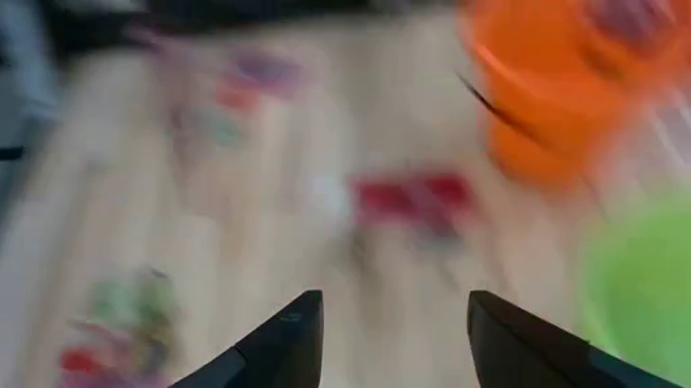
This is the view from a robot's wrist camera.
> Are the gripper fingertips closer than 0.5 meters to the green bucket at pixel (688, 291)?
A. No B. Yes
B
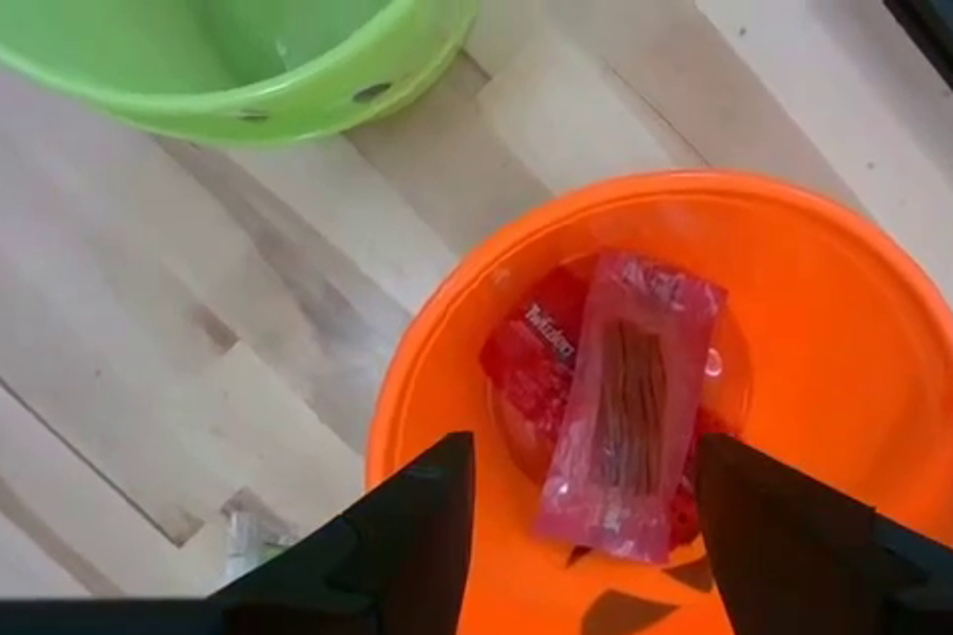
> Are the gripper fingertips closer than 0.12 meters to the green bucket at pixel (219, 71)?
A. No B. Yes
A
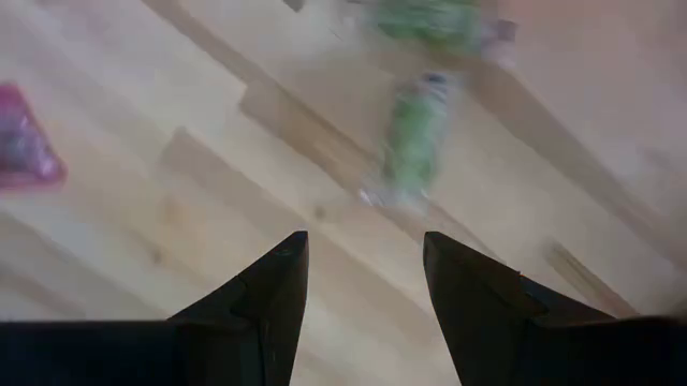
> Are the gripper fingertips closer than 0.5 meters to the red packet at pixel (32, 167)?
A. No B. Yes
B
